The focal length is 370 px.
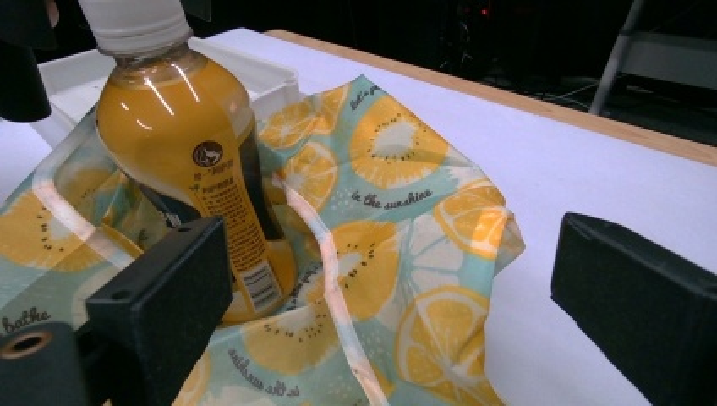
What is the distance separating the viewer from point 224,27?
130.4cm

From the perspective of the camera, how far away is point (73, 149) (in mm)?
196

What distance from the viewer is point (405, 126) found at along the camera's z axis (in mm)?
163

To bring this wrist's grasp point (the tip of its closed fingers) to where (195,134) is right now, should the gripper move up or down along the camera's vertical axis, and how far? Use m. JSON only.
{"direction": "up", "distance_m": 0.032}

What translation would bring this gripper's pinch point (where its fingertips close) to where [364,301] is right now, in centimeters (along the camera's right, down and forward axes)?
(-0.7, 2.6, 0.8)

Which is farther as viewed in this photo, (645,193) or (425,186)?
(645,193)

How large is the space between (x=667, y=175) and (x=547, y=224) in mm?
124

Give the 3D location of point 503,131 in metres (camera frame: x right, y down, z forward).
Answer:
(0.139, -0.068, 0.351)

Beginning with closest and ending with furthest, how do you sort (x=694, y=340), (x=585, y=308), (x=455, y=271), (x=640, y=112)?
(x=694, y=340) → (x=585, y=308) → (x=455, y=271) → (x=640, y=112)

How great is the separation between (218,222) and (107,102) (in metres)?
0.088

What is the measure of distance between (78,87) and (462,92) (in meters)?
0.506

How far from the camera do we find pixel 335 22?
1.479 metres

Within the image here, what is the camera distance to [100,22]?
121 millimetres

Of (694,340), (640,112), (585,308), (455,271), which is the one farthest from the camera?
(640,112)

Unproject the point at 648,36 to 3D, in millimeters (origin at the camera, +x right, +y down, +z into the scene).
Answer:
(1017, -582, 1278)

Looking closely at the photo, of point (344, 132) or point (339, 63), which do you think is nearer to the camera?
point (344, 132)

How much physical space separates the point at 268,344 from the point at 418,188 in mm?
94

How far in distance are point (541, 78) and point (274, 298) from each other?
202.7 centimetres

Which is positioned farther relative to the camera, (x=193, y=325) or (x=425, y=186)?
(x=425, y=186)

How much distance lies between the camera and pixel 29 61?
0.203m

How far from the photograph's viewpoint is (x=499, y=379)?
0.595 feet

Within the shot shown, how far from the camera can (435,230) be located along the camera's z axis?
0.119 meters

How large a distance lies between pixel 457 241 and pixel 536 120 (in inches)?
12.00

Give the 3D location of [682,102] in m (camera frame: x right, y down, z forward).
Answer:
(1.431, -0.442, 1.610)

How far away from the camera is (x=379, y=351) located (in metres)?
0.116

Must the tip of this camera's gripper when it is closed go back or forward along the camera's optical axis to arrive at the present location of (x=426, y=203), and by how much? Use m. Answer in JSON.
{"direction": "forward", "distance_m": 0.027}

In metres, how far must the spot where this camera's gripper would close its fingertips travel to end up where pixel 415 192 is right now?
0.042
